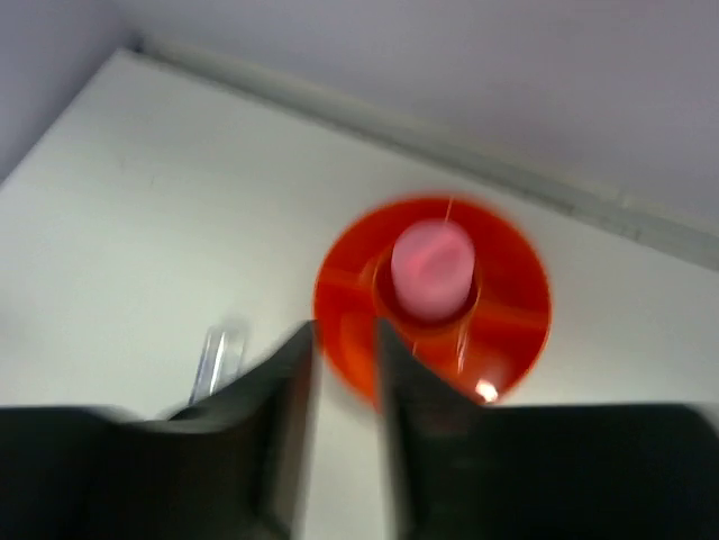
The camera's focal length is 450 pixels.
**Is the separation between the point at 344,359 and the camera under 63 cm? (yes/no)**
yes

